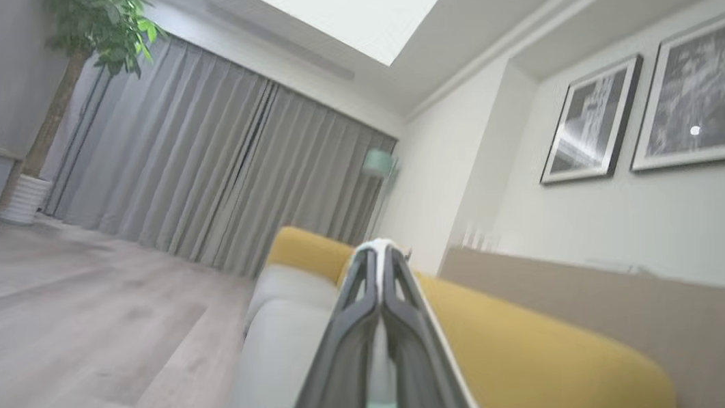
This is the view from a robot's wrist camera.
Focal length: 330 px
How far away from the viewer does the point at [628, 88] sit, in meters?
1.487m
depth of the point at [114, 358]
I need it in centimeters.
119.1cm
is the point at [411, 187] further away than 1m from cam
yes
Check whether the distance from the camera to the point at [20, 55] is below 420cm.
yes
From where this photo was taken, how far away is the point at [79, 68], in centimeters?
262.9cm
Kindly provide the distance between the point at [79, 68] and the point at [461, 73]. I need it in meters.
2.977m
